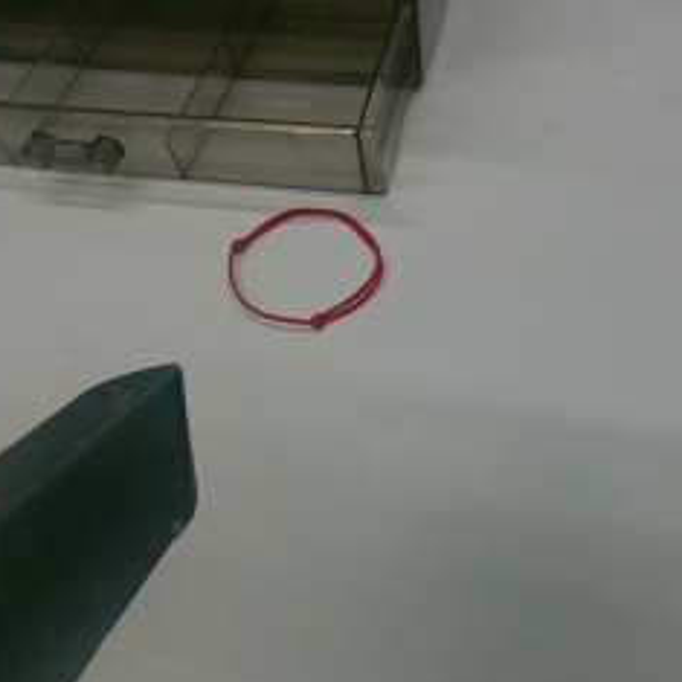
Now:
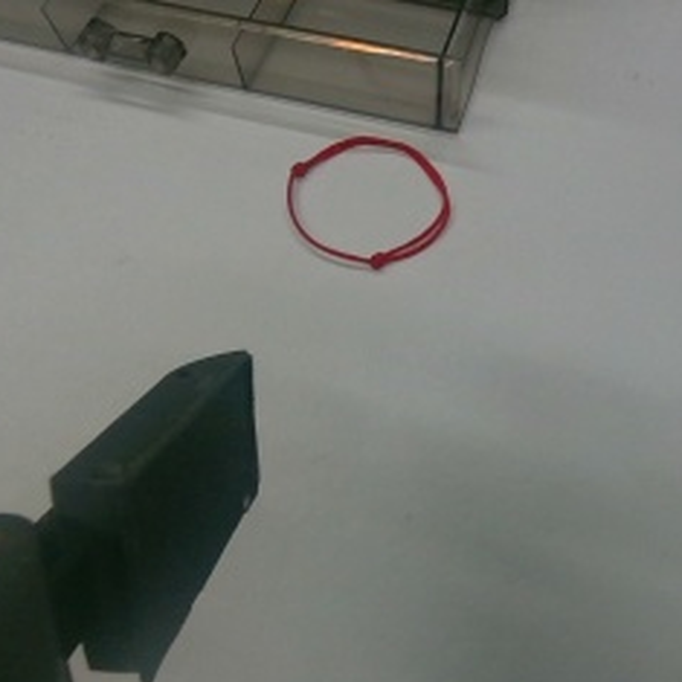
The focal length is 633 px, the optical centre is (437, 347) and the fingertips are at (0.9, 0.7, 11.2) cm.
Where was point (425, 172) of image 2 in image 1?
[358, 234]
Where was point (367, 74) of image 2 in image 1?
[296, 151]
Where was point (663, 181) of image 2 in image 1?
[583, 217]
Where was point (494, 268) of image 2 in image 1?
[430, 315]
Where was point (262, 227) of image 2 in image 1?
[205, 303]
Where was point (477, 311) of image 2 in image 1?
[416, 358]
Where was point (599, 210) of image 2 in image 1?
[525, 250]
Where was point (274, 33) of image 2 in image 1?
[206, 125]
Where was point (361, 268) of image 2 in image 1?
[302, 330]
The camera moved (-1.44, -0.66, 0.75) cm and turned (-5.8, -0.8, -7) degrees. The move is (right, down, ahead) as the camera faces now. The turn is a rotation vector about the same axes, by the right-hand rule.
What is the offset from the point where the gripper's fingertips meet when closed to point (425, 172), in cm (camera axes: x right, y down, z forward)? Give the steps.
Same point in image 1: (358, 234)
Lens distortion: small
Corrected for the turn = (358, 234) rotated by (5.8, 0.8, 7) degrees = (384, 158)
Parallax in x = 384 - 425 = -41 px
Pixels from centre = 384 - 437 = -53 px
Depth = (focal length · move right - pixels from centre · move ahead) / parallax = (633 · (-1.44) - (-53) · 0.75) / (-41) = (-911.52 - (-39.75)) / (-41) = -871.77 / (-41) = 21.3 cm
Right of the camera = (x - centre x) · depth / focal length = (425 - 437) · 21.3 / 633 = -0.4 cm
Down from the camera = (y - centre y) · depth / focal length = (172 - 347) · 21.3 / 633 = -5.9 cm
Offset = (right, down, depth) - fingertips = (-0.4, -5.9, 21.3) - (0.9, 0.7, 11.2) = (-1.3, -6.6, 10.1) cm
Between the fingers? no
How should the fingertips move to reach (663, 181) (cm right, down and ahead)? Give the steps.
Same point in image 1: (583, 217)
Lens distortion: small
Corrected for the turn = (583, 217) rotated by (5.8, 0.8, 7) degrees = (615, 168)
Parallax in x = 615 - 663 = -48 px
Pixels from centre = 615 - 437 = 178 px
Depth = (focal length · move right - pixels from centre · move ahead) / parallax = (633 · (-1.44) - 178 · 0.75) / (-48) = (-911.52 - 133.5) / (-48) = -1045.02 / (-48) = 21.8 cm
Right of the camera = (x - centre x) · depth / focal length = (663 - 437) · 21.8 / 633 = 7.8 cm
Down from the camera = (y - centre y) · depth / focal length = (181 - 347) · 21.8 / 633 = -5.7 cm
Offset = (right, down, depth) - fingertips = (7.8, -5.7, 21.8) - (0.9, 0.7, 11.2) = (6.9, -6.4, 10.6) cm
Between the fingers? no
